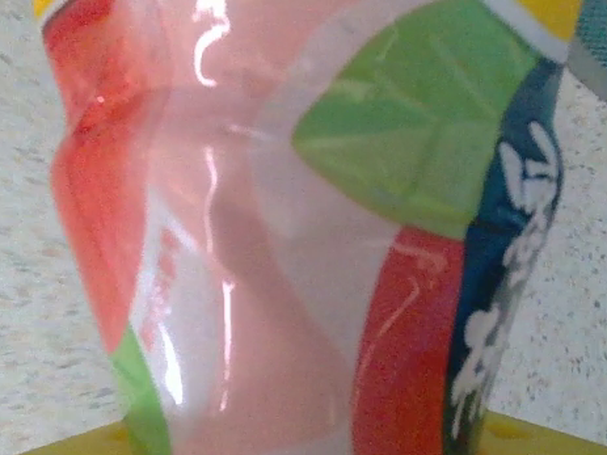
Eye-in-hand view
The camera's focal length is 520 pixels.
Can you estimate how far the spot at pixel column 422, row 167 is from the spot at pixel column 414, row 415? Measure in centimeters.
About 2.9 cm.
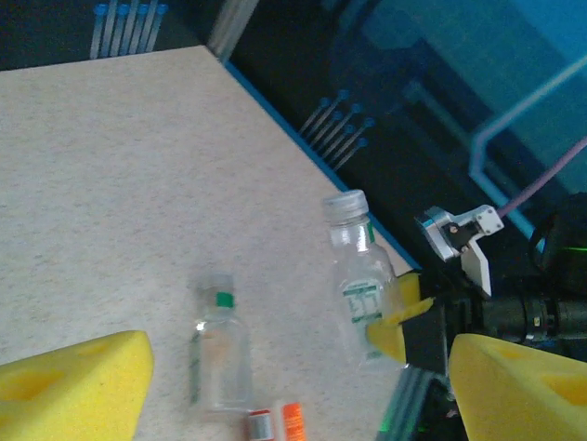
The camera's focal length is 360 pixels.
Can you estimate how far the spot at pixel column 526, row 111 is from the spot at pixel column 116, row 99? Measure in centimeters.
About 63.6 cm.
